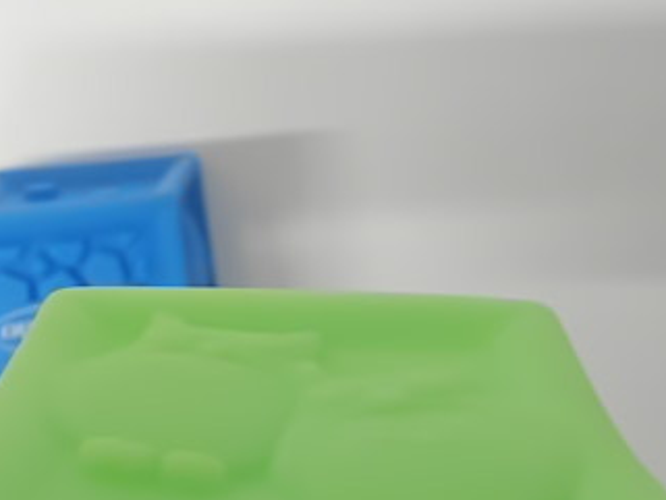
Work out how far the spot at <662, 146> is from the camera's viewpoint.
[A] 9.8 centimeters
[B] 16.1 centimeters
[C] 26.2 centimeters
[C]

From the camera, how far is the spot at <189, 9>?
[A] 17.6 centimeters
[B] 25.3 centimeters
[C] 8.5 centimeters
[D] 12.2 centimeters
[B]

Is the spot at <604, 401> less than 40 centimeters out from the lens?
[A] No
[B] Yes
[B]

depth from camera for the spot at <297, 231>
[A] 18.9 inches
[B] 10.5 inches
[B]

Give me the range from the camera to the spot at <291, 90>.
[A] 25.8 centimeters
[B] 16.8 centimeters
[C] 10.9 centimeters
[A]

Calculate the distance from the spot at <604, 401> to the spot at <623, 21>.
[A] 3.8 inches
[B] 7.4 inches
[A]

